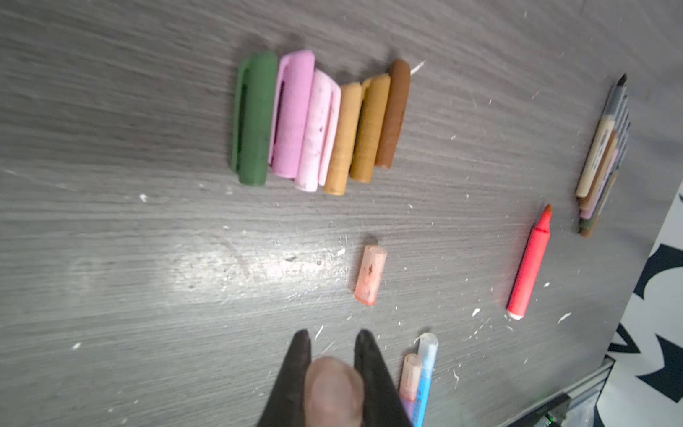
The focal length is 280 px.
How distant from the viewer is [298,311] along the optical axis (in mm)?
187

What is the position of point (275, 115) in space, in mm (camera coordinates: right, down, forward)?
(-32, -45, 131)

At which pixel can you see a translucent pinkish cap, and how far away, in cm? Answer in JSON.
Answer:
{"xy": [331, 401], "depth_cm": 6.4}

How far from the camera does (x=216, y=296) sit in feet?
0.508

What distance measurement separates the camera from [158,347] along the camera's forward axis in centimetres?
14.8

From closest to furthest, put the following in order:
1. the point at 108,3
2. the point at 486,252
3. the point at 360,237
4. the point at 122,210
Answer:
the point at 108,3 → the point at 122,210 → the point at 360,237 → the point at 486,252

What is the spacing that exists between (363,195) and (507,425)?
45.7 cm

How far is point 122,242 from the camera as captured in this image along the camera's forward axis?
4.85 inches

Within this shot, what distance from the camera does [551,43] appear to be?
0.757ft

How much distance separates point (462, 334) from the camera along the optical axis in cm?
30.3

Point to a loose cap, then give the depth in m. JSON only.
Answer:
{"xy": [370, 274], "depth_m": 0.191}

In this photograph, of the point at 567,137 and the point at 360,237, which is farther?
the point at 567,137

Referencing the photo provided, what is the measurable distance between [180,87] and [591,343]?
725mm

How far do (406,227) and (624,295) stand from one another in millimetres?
605

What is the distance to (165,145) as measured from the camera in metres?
0.119

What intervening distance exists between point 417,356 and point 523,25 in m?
0.266

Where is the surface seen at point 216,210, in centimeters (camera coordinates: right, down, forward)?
(-6.4, -0.2, 14.0)

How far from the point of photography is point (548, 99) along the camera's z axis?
252 millimetres
